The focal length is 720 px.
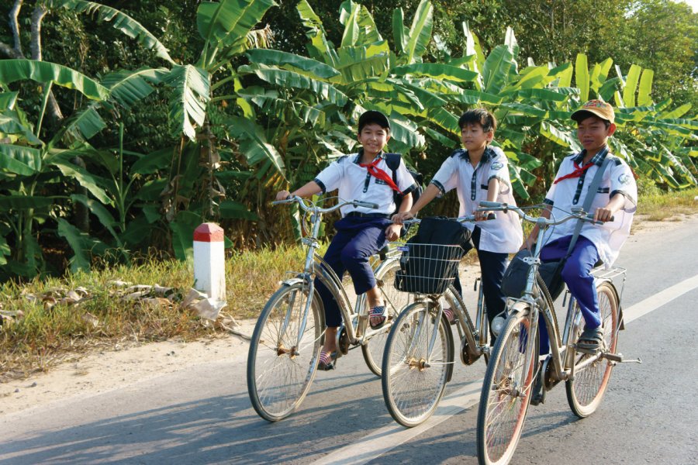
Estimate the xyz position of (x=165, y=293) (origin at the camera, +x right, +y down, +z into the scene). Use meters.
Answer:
(-1.63, 0.54, 6.44)

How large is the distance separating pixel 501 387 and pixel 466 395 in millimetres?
1225

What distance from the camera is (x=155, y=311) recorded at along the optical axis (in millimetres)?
6047

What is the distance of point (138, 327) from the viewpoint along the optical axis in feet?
19.2

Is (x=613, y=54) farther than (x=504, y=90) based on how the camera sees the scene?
Yes

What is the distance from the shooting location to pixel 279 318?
414cm

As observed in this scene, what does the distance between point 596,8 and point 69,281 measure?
18.0m

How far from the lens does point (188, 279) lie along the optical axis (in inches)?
276

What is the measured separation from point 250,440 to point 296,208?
6004 millimetres

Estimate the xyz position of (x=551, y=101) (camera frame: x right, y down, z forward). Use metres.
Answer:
(3.29, -2.14, 11.81)

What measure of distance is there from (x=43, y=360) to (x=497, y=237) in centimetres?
324

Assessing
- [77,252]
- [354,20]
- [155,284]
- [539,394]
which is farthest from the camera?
[354,20]

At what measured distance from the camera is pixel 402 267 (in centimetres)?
402

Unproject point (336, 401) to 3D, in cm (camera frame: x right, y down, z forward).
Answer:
(-8, 108, 462)

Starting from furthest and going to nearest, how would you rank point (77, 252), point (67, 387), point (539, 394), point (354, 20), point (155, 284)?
point (354, 20)
point (77, 252)
point (155, 284)
point (67, 387)
point (539, 394)

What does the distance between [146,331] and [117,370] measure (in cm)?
75

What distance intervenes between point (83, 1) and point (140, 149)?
250 centimetres

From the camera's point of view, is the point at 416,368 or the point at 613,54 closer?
the point at 416,368

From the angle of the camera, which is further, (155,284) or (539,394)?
(155,284)

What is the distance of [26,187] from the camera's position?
30.5ft

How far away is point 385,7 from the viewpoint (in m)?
13.8

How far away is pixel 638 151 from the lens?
16.5 meters

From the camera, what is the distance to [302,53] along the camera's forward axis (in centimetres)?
1391
